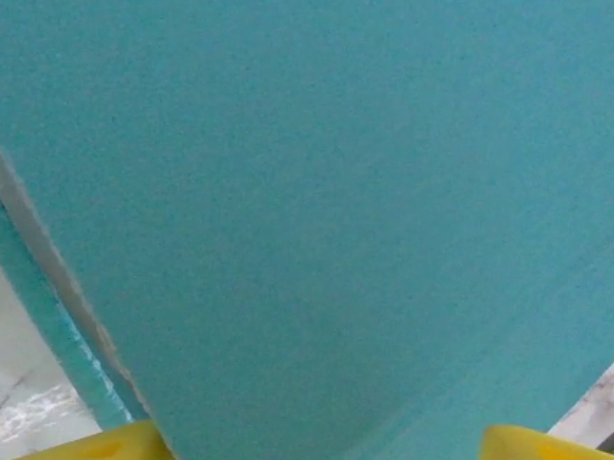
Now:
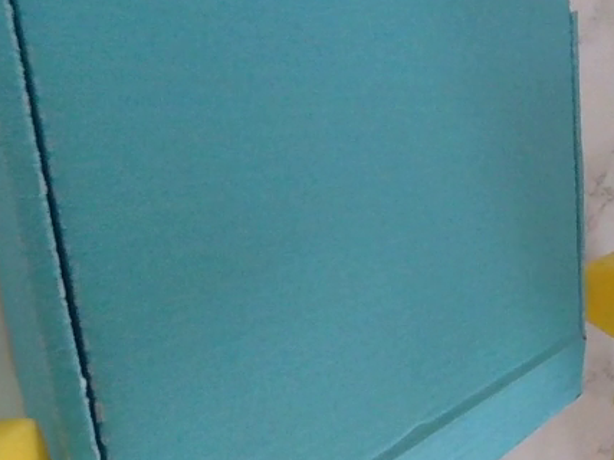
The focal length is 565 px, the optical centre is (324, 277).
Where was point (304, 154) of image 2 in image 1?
out of view
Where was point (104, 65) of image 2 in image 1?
out of view
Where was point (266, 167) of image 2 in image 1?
out of view
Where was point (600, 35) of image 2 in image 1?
out of view
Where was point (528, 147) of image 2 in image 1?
out of view
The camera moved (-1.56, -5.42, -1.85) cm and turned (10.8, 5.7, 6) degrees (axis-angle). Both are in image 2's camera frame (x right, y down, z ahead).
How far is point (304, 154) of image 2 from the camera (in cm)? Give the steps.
In image 1: out of view, so can't triangulate
Estimated depth ≈ 12.6 cm
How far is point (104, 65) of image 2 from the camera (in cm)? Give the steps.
In image 1: out of view, so can't triangulate
Estimated depth ≈ 9.5 cm
